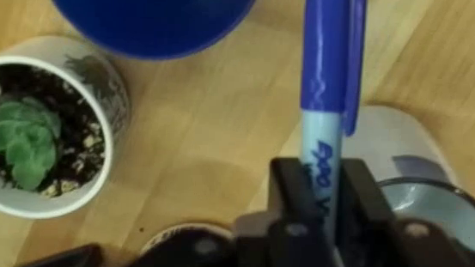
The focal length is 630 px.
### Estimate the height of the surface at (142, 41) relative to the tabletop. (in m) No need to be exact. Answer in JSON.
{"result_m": 0.09}

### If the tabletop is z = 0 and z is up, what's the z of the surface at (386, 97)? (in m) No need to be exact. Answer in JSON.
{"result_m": 0.00}

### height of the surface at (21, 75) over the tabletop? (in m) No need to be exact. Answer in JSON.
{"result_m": 0.04}

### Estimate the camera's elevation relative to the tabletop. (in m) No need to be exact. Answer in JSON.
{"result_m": 0.31}

